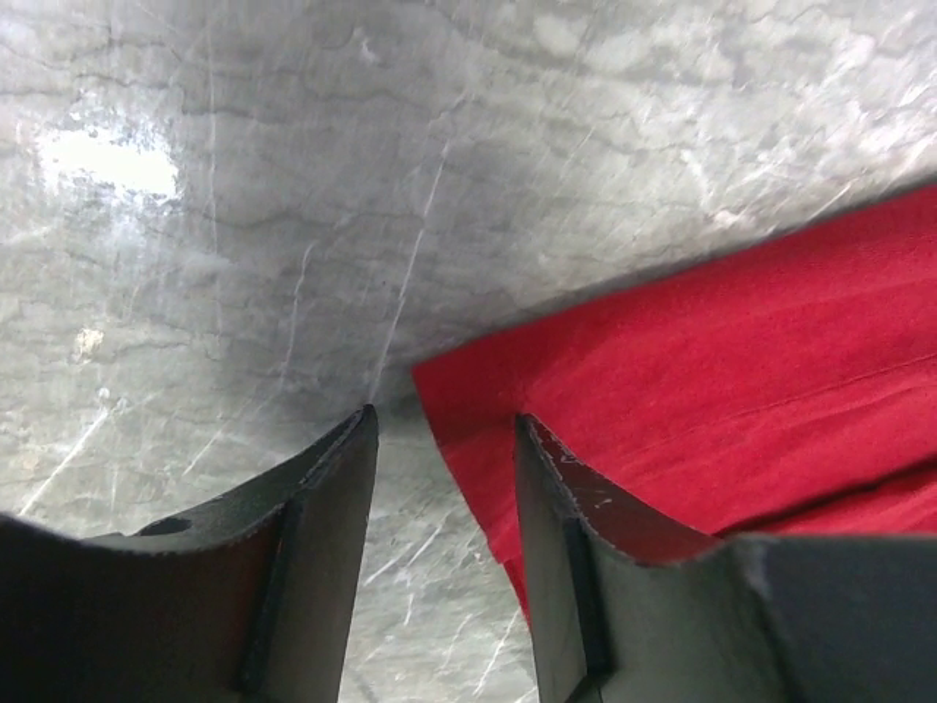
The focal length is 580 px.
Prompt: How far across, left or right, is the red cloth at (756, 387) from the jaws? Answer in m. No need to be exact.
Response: 0.10 m right

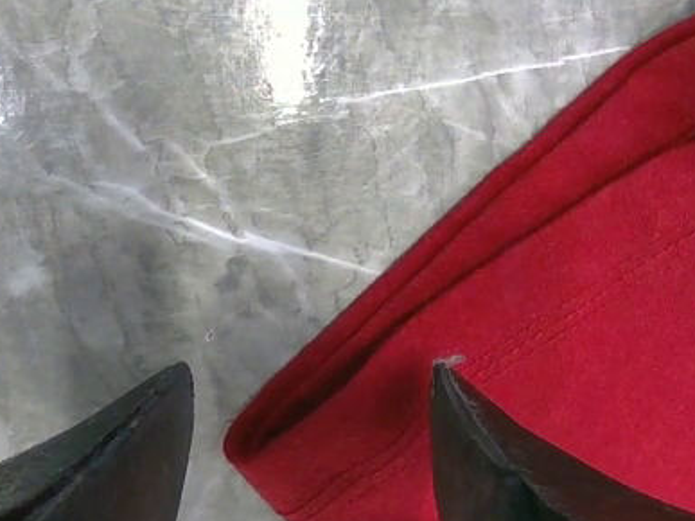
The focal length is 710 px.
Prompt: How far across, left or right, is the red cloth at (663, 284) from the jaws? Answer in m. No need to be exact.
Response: 0.08 m right

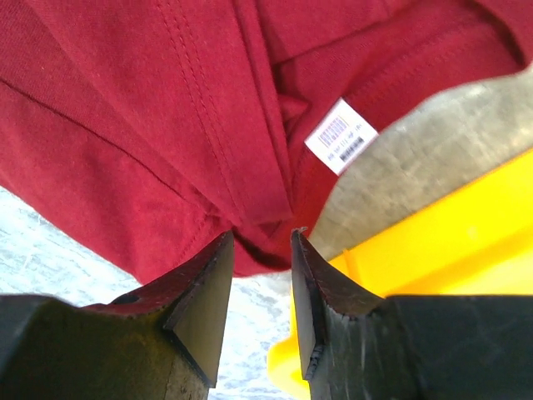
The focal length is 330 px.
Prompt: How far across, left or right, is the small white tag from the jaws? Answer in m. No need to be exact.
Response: 0.04 m right

